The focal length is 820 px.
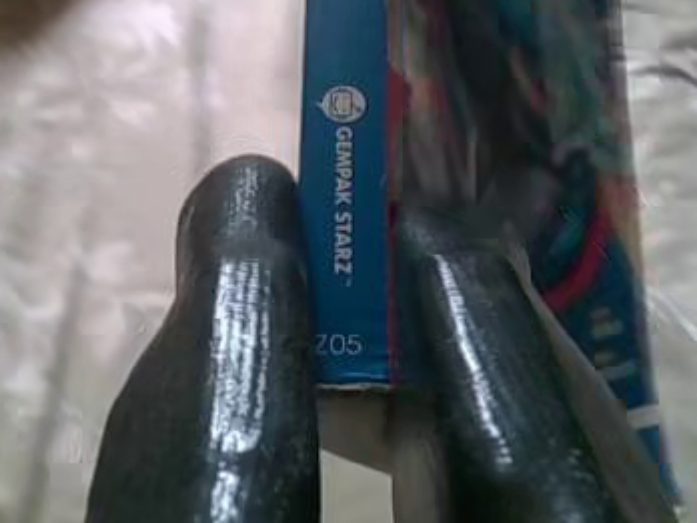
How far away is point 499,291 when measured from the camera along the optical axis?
0.237ft

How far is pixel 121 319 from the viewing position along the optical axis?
0.436 metres

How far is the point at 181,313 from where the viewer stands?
0.229 ft

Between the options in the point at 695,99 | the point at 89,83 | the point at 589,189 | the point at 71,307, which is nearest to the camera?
the point at 589,189

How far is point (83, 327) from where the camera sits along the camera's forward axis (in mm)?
429

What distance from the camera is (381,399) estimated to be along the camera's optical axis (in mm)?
79

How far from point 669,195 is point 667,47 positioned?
0.602 ft

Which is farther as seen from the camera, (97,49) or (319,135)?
(97,49)

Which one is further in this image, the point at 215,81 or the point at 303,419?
the point at 215,81

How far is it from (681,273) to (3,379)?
1.344 ft

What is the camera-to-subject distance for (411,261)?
7.7 cm

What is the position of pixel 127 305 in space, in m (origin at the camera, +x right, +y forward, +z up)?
(-0.123, 0.443, -0.024)

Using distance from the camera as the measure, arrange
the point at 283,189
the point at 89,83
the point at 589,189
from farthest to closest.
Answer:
the point at 89,83, the point at 589,189, the point at 283,189

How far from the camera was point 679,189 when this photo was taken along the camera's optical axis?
1.906 ft

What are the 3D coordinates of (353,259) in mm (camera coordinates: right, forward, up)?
(0, 81, 0)

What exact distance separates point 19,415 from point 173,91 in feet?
0.849

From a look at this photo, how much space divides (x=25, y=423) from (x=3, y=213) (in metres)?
0.142

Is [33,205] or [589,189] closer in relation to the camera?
[589,189]

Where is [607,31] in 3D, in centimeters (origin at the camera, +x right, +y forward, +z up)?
(6.5, 20.2, 5.8)

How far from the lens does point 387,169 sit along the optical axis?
3.39 inches

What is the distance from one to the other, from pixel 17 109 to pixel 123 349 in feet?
0.680

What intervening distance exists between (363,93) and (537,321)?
0.033 meters

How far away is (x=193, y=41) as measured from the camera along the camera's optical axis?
23.36 inches
